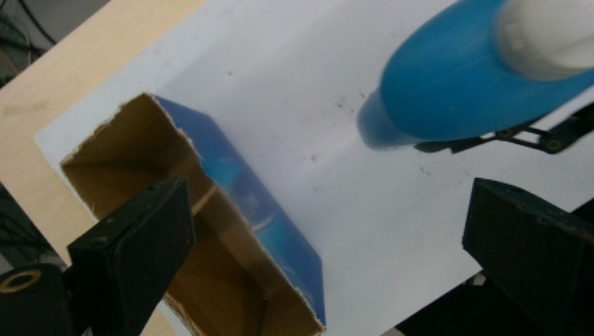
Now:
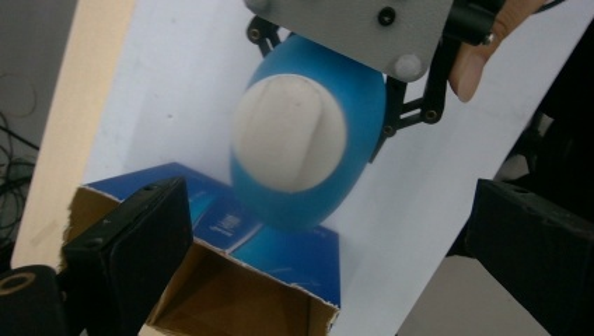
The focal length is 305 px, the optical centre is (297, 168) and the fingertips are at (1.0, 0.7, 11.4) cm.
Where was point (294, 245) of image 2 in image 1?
[295, 252]
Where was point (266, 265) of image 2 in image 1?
[279, 259]
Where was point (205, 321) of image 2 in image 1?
[183, 285]
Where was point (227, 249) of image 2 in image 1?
[253, 227]
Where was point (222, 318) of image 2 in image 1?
[198, 289]
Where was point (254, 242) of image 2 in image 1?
[269, 231]
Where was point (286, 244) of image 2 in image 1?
[290, 247]
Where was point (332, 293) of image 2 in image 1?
[320, 312]
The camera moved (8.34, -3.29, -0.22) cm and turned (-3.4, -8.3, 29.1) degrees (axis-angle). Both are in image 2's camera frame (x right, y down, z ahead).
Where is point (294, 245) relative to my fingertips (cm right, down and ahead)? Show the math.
In image 1: (295, 252)
Lens distortion: small
With the camera's turn undone = (295, 252) rotated by (3.4, 8.3, -29.1) degrees = (374, 214)
Parallax in x = 374 − 294 = 80 px
Pixels from centre = 374 − 297 = 77 px
Depth = (focal length × move right − pixels from centre × move ahead) ÷ parallax = (305 × 8.34 − 77 × (-0.22)) ÷ 80 = (2543.7 − (-16.94)) ÷ 80 = 2560.64 ÷ 80 = 32.0 cm
Right of the camera = (x − centre x) × depth ÷ focal length = (294 − 297) × 32.0 ÷ 305 = -0.3 cm
Down from the camera = (y − centre y) × depth ÷ focal length = (245 − 168) × 32.0 ÷ 305 = 8.1 cm
From the fingertips = (right, down, depth) − fingertips = (-0.3, 8.1, 32.0) − (1.0, 0.7, 11.4) = (-1.3, 7.4, 20.6) cm
Between the fingers? no
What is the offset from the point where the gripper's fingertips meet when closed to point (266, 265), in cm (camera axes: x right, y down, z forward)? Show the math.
In image 1: (279, 259)
Lens distortion: small
With the camera's turn undone = (279, 259) rotated by (3.4, 8.3, -29.1) degrees = (363, 228)
Parallax in x = 363 − 266 = 97 px
Pixels from centre = 363 − 297 = 66 px
Depth = (focal length × move right − pixels from centre × move ahead) ÷ parallax = (305 × 8.34 − 66 × (-0.22)) ÷ 97 = (2543.7 − (-14.52)) ÷ 97 = 2558.22 ÷ 97 = 26.4 cm
Right of the camera = (x − centre x) × depth ÷ focal length = (266 − 297) × 26.4 ÷ 305 = -2.7 cm
Down from the camera = (y − centre y) × depth ÷ focal length = (265 − 168) × 26.4 ÷ 305 = 8.4 cm
From the fingertips = (right, down, depth) − fingertips = (-2.7, 8.4, 26.4) − (1.0, 0.7, 11.4) = (-3.7, 7.7, 15.0) cm
Between the fingers? no
